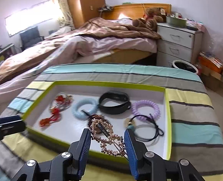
* **more distant of the striped tablecloth at pixel (192, 112) / the lime-green tray at pixel (168, 120):** striped tablecloth
* **nearer to lens (the surface at (98, 25) / the surface at (173, 46)):** surface at (173, 46)
* **camera depth of the surface at (190, 28) (inches):** 31.5
* **distance to the surface at (204, 85) minus distance to the surface at (21, 89) (inches):** 20.2
* **closer one (the surface at (67, 137), the surface at (135, 161)):** surface at (135, 161)
